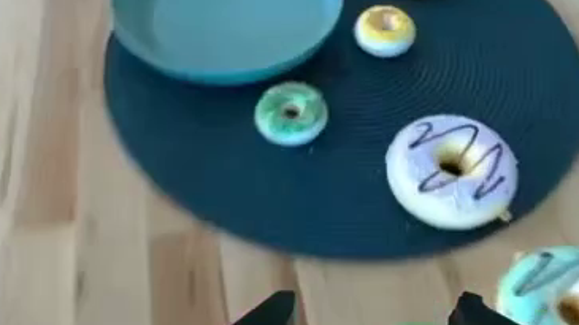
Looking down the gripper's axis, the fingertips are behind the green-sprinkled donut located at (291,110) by 28.4 cm.
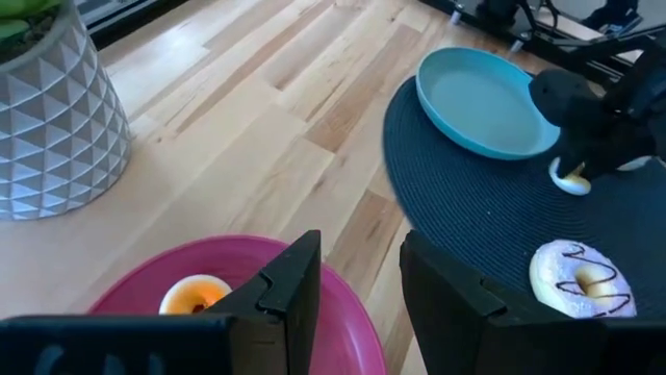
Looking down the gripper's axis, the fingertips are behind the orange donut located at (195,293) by 9.7 cm.
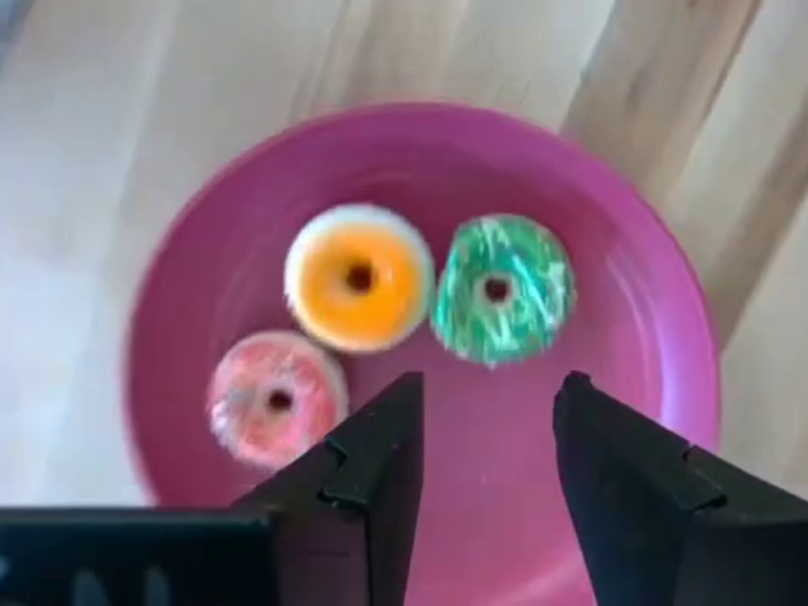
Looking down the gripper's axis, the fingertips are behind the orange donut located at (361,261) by 8.1 cm.
